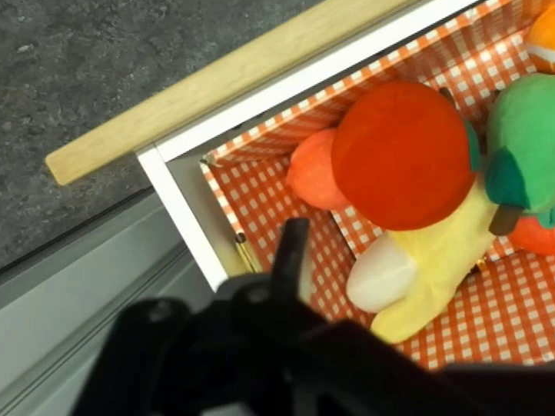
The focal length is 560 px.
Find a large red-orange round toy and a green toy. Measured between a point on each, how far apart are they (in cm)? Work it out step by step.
Large red-orange round toy: at (401, 147), depth ≈ 28.8 cm
Green toy: at (545, 116), depth ≈ 30.3 cm
Gap in the image plane ≈ 8.0 cm
Depth gap = 30.3 - 28.8 = 1.5 cm
Straight-line distance = √(gap in the image plane² + depth gap²) = √(8.0² + 1.5²) = 8.1 cm
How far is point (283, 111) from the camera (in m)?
0.30
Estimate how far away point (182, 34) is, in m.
1.18
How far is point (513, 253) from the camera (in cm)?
39.2
